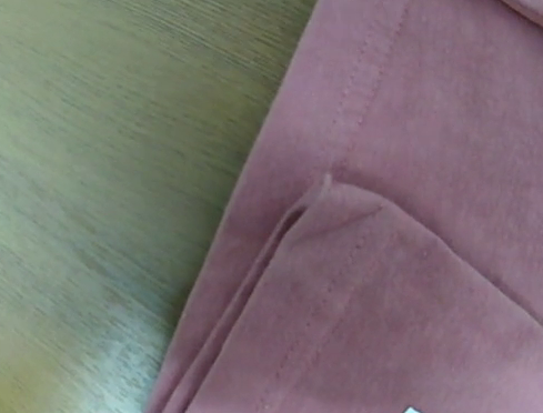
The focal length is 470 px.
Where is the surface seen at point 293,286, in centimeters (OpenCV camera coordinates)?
(0.6, 2.0, 11.8)

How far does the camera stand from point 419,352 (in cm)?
11.6

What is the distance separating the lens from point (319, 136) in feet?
0.385

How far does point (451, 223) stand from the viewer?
0.378 ft

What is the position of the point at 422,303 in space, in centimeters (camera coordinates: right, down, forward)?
(4.0, 2.4, 11.6)

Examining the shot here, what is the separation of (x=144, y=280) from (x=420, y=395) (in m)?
0.081

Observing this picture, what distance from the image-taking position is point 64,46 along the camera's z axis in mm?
122

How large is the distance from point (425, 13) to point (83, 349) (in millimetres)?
136

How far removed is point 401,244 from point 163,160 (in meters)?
0.065

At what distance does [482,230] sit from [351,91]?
0.049 m

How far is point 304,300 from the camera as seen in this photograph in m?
0.118

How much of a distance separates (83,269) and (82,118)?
0.043 metres

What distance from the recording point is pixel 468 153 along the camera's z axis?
11.5 centimetres

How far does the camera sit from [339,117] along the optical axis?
0.384 ft

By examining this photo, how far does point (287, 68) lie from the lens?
11.8 centimetres

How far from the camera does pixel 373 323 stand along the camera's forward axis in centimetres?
11.7

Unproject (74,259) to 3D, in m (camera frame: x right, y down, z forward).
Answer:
(-0.055, 0.014, 0.122)

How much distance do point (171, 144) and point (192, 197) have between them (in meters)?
0.015
